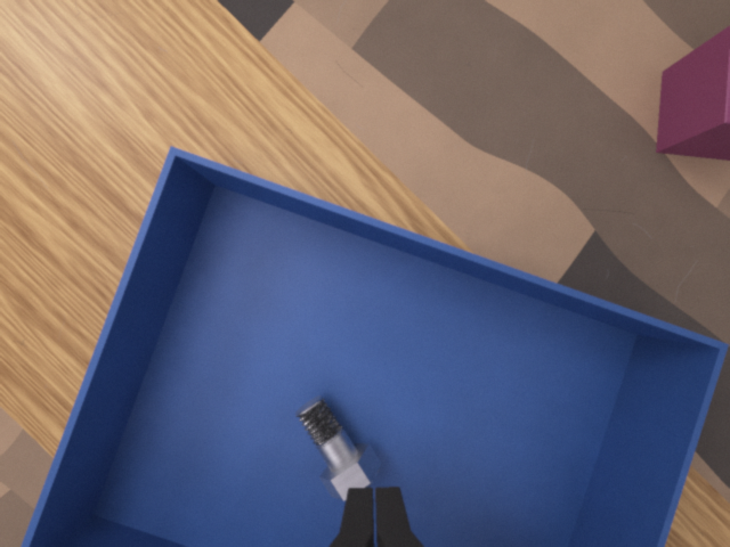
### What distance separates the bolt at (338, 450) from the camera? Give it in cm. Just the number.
20.5

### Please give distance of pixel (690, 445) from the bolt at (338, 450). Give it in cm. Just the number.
14.7

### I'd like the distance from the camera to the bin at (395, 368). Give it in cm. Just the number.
22.7

